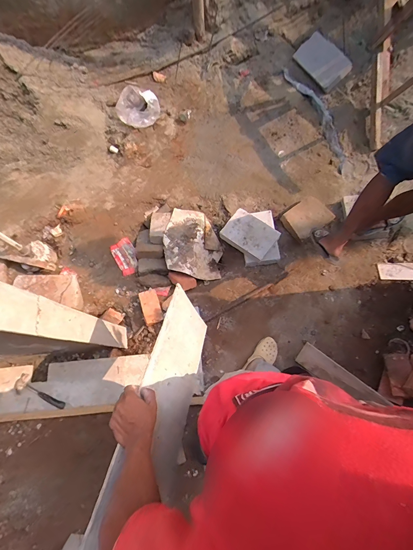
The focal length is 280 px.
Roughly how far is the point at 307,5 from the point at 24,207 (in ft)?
6.751

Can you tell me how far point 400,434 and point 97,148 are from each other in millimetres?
1999

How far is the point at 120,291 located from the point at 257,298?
77.5 cm

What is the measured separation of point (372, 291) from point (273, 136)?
131.7cm

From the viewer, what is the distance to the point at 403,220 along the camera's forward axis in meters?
1.293

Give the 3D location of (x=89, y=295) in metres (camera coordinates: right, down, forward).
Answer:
(-0.664, 0.118, 1.558)

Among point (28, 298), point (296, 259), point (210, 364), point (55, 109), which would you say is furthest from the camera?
point (55, 109)

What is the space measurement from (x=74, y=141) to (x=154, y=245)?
86.6 centimetres

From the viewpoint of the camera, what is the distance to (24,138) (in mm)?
1714

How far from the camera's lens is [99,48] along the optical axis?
70.82 inches

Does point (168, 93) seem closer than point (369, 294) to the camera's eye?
No

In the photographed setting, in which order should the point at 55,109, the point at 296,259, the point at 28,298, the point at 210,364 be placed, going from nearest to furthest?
1. the point at 28,298
2. the point at 210,364
3. the point at 296,259
4. the point at 55,109

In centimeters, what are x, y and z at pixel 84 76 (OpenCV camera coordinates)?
(-81.0, -132.2, 183.1)

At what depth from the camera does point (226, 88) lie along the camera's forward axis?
1934mm

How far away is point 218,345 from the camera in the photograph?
1.401 meters

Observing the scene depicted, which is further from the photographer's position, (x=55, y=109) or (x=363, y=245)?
(x=55, y=109)

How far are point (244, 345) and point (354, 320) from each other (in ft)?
1.841

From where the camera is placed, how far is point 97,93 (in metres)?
1.820

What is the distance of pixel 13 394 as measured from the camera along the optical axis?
50.48 inches

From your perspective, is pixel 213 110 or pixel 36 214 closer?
pixel 36 214

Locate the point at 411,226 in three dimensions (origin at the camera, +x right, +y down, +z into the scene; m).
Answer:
(0.981, -0.231, 1.316)

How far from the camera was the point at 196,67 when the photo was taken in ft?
6.145

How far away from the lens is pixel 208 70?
187.3 cm
